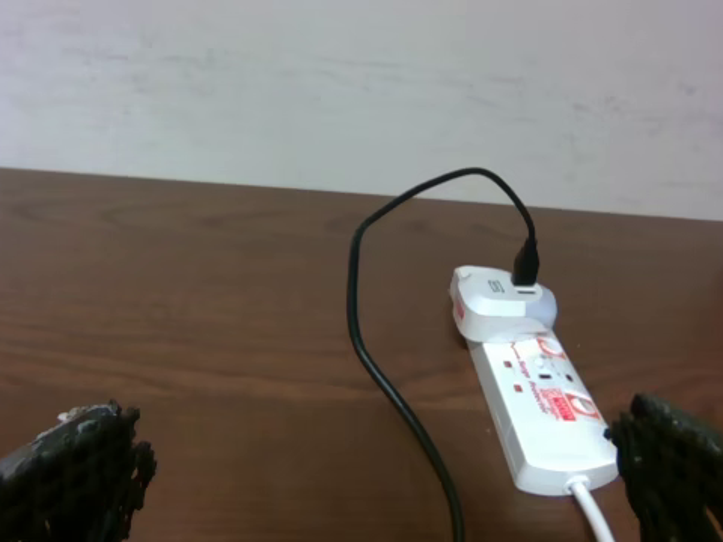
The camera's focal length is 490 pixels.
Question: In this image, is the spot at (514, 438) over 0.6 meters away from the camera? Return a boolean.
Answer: False

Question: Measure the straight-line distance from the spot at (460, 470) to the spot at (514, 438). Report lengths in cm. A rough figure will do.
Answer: About 4 centimeters, straight-line.

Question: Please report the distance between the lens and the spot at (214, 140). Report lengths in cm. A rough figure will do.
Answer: Around 59 centimeters.

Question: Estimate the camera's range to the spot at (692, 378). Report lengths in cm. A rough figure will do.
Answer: Depth: 38 centimeters.

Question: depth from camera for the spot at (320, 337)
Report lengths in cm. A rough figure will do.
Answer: The depth is 38 centimeters.

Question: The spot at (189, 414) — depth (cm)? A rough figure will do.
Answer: The camera is 31 centimeters from the spot at (189, 414).

